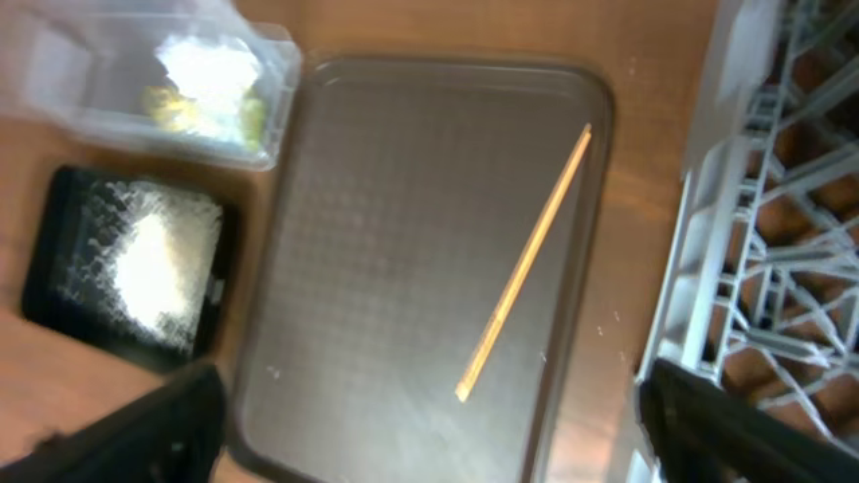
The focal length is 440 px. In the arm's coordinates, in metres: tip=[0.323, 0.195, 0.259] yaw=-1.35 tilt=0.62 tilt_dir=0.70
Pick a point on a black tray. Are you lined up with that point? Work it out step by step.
Black tray: pixel (436, 140)
Spot straight below the gripper: (533, 320)
Gap right in the picture: about -0.083 m
Gap up in the picture: about 0.160 m
Picture right, in the arm's axes = (cos(yaw), sin(yaw)) = (cos(-1.35), sin(-1.35)) = (0.219, -0.976)
Picture up, in the arm's axes = (-sin(yaw), cos(yaw)) = (0.976, 0.219)
Move = gap right * picture right + gap up * picture up = -0.083 * (0.219, -0.976) + 0.160 * (0.976, 0.219) = (0.138, 0.116) m
New position = tip + move = (0.323, 0.195) + (0.138, 0.116) = (0.461, 0.311) m
Length of the move = sqrt(0.138^2 + 0.116^2) = 0.180 m
Lined up (within 0.02 m)? 0.180 >= 0.02, so no
